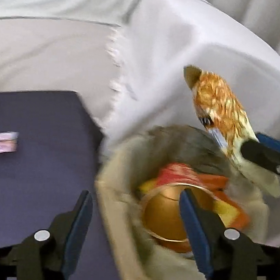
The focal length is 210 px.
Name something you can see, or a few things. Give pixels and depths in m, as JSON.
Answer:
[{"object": "purple table", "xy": [17, 199], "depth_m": 0.176}, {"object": "trash bin", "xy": [123, 250], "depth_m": 0.171}]

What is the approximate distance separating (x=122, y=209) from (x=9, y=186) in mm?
120

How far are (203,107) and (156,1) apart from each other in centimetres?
41.2

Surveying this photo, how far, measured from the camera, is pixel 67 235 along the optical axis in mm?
76

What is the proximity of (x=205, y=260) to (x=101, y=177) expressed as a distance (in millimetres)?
182

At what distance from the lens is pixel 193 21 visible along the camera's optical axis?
0.274 metres

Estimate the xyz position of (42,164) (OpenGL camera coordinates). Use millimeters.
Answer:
(-108, -26, -215)

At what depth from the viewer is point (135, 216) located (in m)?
0.204

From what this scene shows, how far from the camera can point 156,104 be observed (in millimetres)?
296

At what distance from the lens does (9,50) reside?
410 mm

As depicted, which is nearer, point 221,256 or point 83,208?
point 221,256

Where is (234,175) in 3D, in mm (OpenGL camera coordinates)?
(156, -58, -319)

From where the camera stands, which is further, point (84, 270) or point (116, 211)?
point (116, 211)

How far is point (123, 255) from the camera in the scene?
0.549 ft

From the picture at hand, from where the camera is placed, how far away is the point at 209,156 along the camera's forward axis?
332 millimetres

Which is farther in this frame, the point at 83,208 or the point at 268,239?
the point at 268,239

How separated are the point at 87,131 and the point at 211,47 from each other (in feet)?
0.659

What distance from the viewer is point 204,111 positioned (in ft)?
0.523
